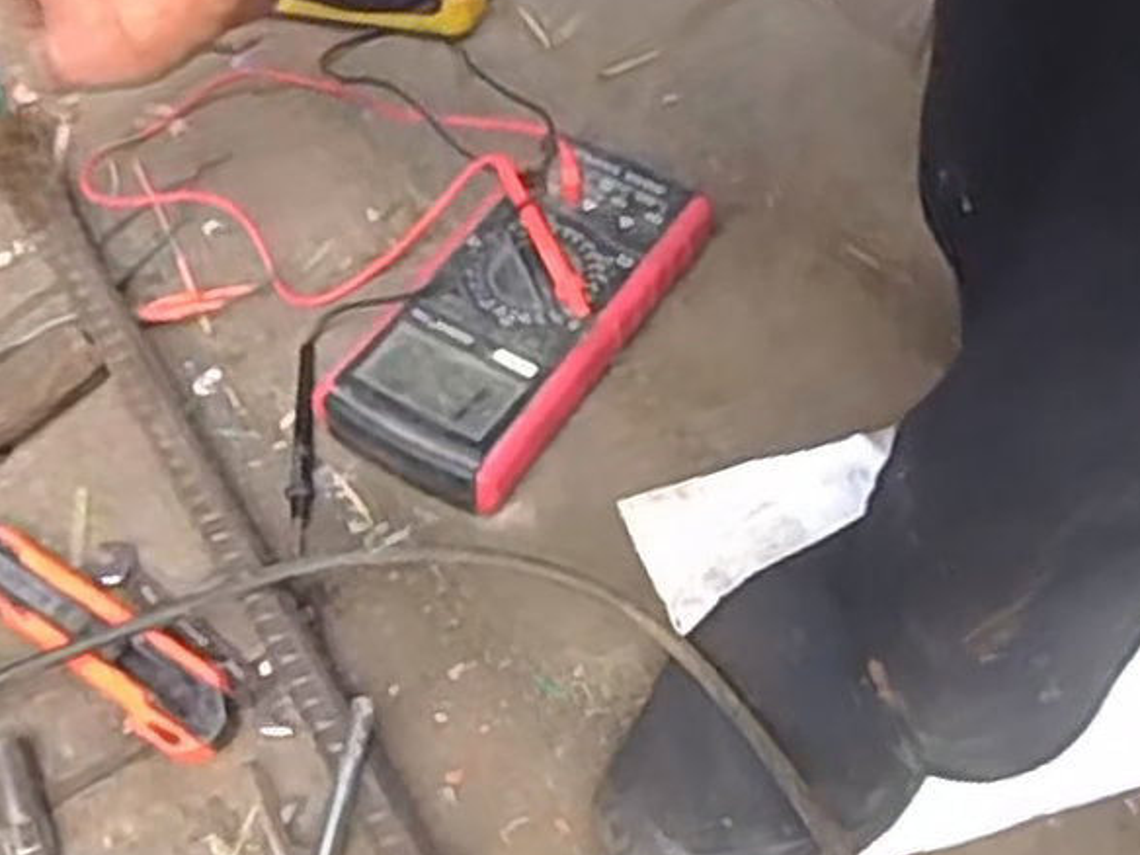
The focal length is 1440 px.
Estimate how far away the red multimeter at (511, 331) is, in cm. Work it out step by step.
Opposite edges: (633, 161), (391, 476)
Physical size ≈ 17.0 cm
Size in the image = √((633 − 391)² + (476 − 161)²) = 397 px
Depth = focal length × physical size / size in the image = 1440 × 17.0 / 397 = 61.7 cm
